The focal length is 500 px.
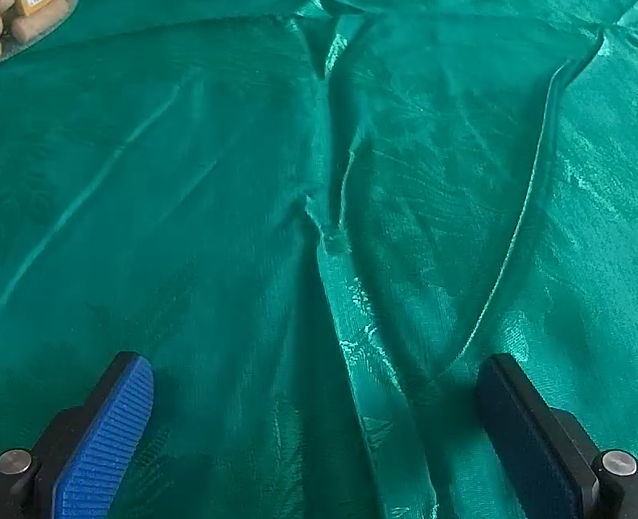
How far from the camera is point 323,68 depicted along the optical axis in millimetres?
191

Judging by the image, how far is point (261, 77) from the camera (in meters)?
0.189

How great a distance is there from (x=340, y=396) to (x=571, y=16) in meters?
0.244

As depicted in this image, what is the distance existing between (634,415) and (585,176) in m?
0.086

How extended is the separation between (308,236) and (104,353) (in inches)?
2.59

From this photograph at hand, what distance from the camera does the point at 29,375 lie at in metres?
0.117

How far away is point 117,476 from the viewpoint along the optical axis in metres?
0.085

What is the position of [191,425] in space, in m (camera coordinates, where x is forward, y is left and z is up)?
(0.111, 0.030, -0.040)

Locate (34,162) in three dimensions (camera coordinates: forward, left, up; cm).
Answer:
(16.4, 10.8, 3.6)

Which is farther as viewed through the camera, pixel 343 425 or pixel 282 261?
pixel 282 261

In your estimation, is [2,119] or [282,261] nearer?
[282,261]

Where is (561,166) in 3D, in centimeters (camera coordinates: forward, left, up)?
(15.8, -8.6, 3.1)

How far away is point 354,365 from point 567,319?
0.061 meters

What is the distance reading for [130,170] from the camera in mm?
160

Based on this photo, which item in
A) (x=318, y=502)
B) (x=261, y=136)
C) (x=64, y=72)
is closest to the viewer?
(x=318, y=502)

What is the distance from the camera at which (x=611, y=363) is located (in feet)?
0.382

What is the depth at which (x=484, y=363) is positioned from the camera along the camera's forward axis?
0.108m

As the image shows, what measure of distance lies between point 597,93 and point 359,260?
14.2 cm

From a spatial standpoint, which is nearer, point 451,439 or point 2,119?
point 451,439

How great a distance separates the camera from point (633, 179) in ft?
0.512

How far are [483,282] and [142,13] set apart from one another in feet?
0.714

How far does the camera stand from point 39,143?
0.170 meters

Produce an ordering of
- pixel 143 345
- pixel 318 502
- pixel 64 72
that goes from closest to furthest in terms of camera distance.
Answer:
pixel 318 502, pixel 143 345, pixel 64 72
